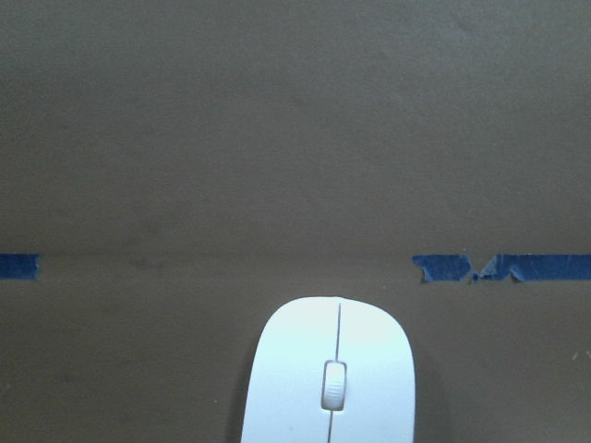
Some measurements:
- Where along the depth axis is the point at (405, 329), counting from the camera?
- 16.3 centimeters
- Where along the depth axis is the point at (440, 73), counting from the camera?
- 16.1 centimeters
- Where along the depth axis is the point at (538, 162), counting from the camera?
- 16.1 centimeters
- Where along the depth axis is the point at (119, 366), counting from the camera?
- 16.5 centimeters
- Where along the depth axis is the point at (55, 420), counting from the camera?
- 16.6 centimeters
